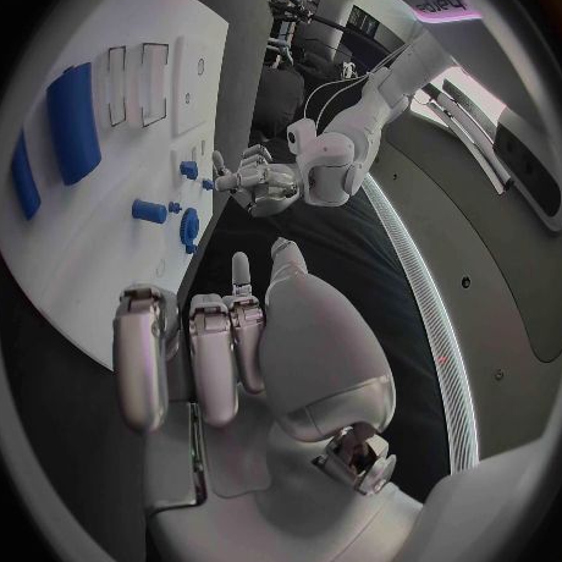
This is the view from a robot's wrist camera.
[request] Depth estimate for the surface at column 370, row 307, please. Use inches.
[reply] 39.5 in
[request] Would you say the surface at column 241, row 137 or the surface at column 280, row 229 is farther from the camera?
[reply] the surface at column 280, row 229
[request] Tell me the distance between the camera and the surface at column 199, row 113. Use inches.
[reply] 7.8 in
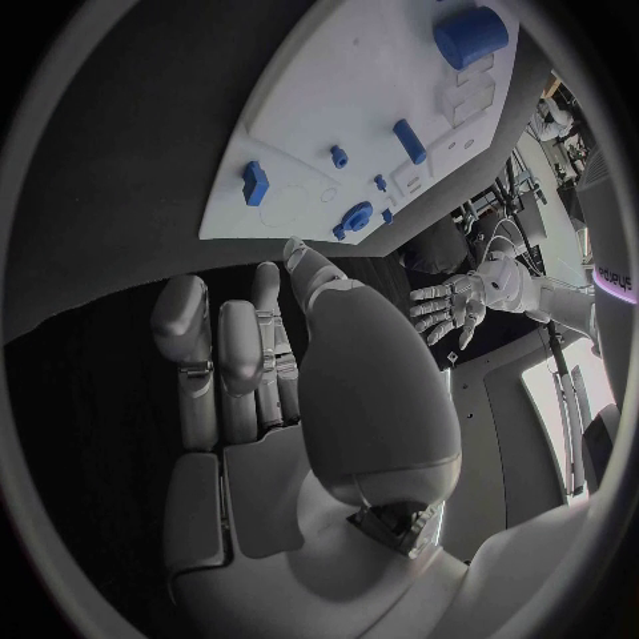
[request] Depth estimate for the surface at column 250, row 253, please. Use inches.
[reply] 9.8 in
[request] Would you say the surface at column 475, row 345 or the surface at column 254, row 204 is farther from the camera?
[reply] the surface at column 475, row 345
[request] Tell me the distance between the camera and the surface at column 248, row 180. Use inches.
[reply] 4.7 in
